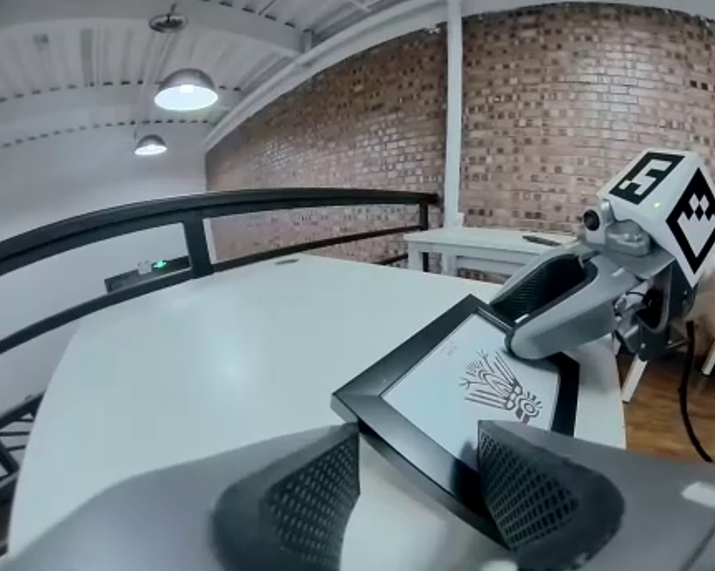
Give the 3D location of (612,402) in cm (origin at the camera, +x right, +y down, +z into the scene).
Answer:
(18.6, 8.8, 11.2)

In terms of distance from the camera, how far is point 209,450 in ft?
0.496

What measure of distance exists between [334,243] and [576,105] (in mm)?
1706

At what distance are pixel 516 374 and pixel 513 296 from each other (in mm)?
76

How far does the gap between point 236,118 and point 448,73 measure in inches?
142.44

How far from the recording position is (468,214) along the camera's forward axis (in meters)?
1.702

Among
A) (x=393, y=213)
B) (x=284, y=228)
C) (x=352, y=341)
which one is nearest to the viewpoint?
(x=352, y=341)

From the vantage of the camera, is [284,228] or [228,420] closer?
[228,420]

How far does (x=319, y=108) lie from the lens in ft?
8.185

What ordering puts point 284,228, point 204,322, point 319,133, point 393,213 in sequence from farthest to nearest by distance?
point 284,228 → point 319,133 → point 393,213 → point 204,322

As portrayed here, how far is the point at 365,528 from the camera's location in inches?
3.72

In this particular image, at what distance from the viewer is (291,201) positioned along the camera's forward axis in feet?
3.238

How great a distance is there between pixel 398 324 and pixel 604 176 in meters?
1.735

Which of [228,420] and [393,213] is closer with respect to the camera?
[228,420]

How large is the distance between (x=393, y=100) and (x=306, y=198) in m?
1.587

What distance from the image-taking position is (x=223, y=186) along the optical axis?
14.940ft

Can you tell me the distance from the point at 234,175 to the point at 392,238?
11.118ft

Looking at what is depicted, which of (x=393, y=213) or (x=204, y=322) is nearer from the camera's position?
(x=204, y=322)

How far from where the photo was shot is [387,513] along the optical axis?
0.100m

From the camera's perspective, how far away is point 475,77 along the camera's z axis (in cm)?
138.0

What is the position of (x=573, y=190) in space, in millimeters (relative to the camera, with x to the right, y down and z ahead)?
(1309, -647, 1154)

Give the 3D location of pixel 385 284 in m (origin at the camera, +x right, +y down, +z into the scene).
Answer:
(0.050, -0.002, 0.446)

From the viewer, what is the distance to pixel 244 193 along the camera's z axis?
0.832 meters
